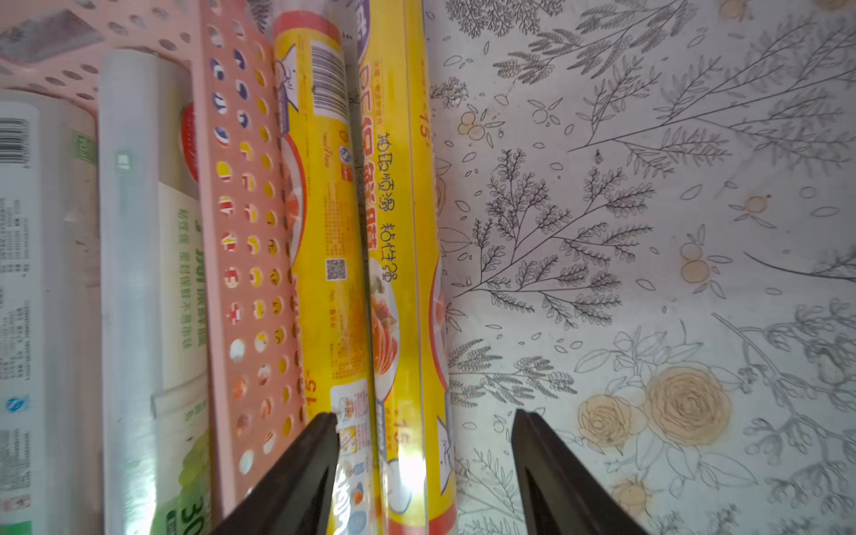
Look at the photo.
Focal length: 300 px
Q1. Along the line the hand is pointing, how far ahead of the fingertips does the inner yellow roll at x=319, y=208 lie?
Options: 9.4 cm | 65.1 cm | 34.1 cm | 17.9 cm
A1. 9.4 cm

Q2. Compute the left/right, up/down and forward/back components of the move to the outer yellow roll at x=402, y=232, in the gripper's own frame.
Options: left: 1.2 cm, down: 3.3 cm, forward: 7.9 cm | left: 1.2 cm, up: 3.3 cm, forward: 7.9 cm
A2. left: 1.2 cm, up: 3.3 cm, forward: 7.9 cm

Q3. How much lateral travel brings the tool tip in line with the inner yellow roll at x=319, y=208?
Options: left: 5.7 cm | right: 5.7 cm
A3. left: 5.7 cm

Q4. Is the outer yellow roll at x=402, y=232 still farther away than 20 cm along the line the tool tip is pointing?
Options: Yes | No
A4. No

